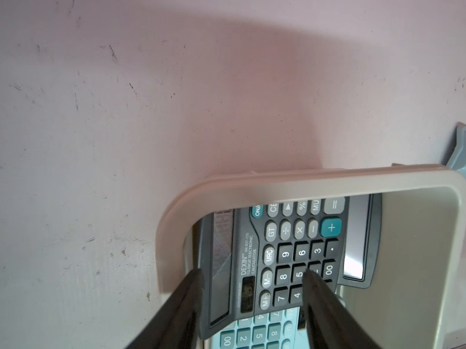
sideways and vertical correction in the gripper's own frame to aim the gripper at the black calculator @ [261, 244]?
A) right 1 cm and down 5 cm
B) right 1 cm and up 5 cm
A

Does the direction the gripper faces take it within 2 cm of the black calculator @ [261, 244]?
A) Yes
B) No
B

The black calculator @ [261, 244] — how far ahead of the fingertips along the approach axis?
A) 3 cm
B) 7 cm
B

